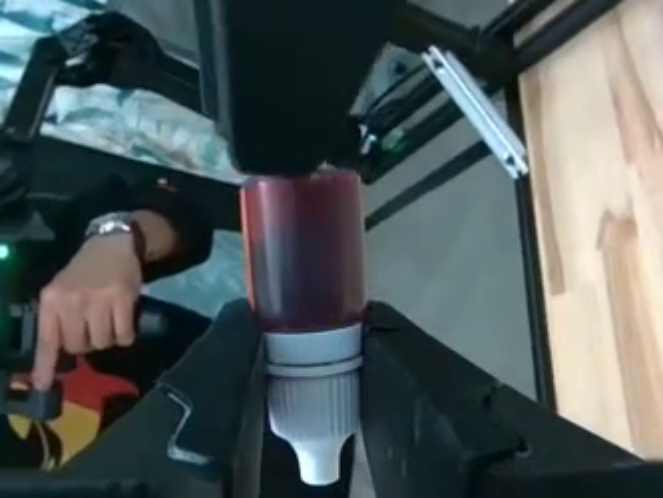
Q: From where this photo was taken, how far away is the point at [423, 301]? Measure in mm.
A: ~2164 millimetres
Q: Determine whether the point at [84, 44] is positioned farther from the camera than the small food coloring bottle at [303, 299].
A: yes
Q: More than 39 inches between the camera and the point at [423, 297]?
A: yes
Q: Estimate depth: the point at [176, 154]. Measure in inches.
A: ~105.5 inches
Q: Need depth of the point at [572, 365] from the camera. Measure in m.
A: ~0.556 metres
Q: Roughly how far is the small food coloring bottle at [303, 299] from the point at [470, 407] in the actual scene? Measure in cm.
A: ~3.0 centimetres
